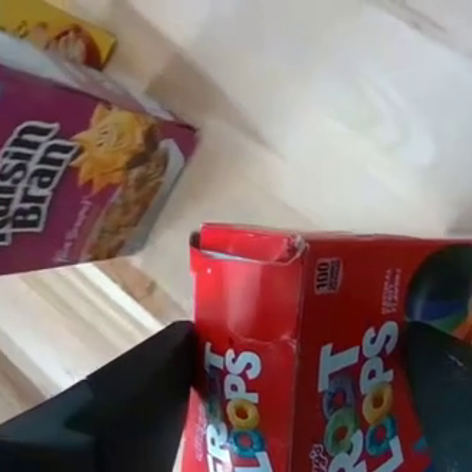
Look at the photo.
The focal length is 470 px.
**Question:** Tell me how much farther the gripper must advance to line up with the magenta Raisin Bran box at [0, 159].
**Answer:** 1.6 inches

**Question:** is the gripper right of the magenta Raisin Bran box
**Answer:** Yes

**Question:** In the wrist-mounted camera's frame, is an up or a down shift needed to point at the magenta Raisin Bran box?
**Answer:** Up

